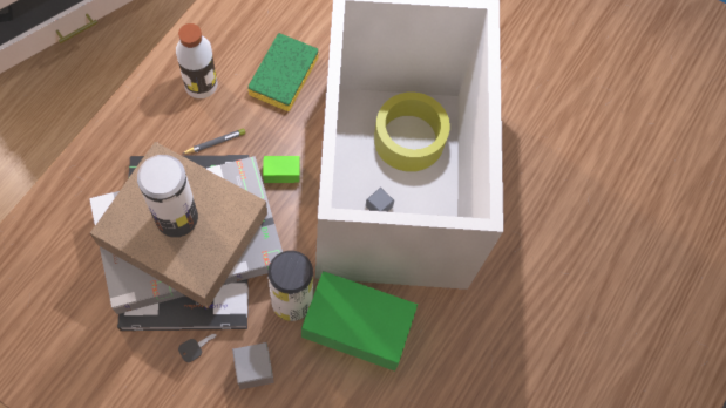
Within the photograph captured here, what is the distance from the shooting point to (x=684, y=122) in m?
1.25

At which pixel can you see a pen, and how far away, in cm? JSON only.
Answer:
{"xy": [216, 141], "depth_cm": 118.7}

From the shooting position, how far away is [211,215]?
1054mm

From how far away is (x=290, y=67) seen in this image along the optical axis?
1.22m

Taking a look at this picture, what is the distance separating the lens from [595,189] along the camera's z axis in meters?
1.21

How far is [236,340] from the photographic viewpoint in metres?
1.09

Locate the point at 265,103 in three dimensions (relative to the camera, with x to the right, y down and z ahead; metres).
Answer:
(-0.140, -0.144, 1.224)

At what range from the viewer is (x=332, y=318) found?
106.2cm

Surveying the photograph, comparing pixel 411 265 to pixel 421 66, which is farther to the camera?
pixel 421 66

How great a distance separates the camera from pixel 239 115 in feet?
3.98

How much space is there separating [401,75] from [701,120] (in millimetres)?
437

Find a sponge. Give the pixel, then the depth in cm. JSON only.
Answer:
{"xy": [283, 72], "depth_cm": 121.8}

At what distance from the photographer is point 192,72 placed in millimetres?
1151

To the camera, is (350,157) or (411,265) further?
(350,157)

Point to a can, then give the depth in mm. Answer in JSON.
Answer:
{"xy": [168, 195], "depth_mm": 920}

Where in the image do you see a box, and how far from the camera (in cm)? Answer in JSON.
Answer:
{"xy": [359, 320], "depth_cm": 106.4}

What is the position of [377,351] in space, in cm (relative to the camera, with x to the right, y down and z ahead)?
(1.7, 17.9, 105.1)

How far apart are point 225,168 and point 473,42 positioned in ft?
1.19

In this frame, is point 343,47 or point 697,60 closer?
point 343,47

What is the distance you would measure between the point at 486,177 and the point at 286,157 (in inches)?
12.07

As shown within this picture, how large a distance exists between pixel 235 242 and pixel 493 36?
396mm
